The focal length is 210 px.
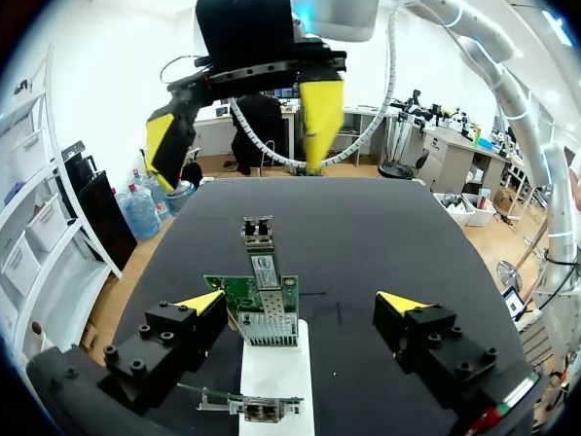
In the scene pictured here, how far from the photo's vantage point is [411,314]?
0.07m

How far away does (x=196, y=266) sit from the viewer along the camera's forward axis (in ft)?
1.06

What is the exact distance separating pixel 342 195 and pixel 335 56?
0.40m

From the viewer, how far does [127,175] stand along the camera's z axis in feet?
5.51

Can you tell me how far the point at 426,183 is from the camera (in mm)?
1644

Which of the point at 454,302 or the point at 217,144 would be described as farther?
the point at 217,144

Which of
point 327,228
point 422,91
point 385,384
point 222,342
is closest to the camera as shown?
point 385,384

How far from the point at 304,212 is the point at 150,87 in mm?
2749

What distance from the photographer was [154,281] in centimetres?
29.1

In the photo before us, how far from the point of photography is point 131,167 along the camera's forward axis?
1727 millimetres

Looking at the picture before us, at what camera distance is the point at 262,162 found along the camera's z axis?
68.35 inches

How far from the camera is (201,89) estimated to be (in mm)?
126

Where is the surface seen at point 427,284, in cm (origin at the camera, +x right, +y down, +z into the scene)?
(22.6, 11.1, 27.0)

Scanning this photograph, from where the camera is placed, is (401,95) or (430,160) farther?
(401,95)

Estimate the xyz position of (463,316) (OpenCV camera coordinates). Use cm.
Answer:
(27.1, 15.7, 20.7)

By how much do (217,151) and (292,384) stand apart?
126.83 inches

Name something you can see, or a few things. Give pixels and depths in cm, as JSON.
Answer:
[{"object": "white stand", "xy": [275, 372], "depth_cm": 18.3}, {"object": "green circuit board", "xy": [230, 293], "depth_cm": 14.0}, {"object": "slim silver metal optical module", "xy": [259, 247], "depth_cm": 11.4}]

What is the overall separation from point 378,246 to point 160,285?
0.40m
